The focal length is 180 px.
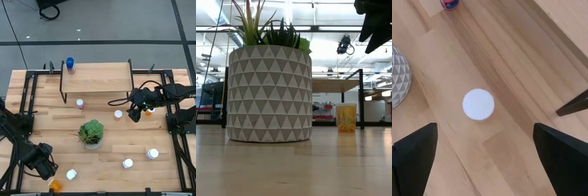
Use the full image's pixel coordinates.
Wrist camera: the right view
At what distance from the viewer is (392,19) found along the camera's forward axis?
1.171ft

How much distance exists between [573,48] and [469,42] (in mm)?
208

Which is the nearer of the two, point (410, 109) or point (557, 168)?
point (557, 168)

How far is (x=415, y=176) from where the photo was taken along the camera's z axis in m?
0.07

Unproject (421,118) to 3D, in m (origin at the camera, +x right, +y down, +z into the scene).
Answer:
(-0.125, 0.038, 0.311)

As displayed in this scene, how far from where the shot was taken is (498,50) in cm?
33.9

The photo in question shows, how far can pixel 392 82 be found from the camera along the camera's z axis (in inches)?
10.13

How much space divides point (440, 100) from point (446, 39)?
0.12 m

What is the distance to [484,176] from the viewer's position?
290 millimetres

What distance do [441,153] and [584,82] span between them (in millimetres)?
276

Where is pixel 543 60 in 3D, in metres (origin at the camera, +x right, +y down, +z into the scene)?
(0.095, -0.068, 0.334)

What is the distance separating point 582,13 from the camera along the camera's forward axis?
187 millimetres

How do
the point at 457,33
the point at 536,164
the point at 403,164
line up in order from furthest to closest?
the point at 457,33
the point at 536,164
the point at 403,164

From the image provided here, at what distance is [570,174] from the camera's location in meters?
0.08

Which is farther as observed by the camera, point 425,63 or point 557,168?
point 425,63

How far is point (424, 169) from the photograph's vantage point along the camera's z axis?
0.269 ft

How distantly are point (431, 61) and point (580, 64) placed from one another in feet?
0.90
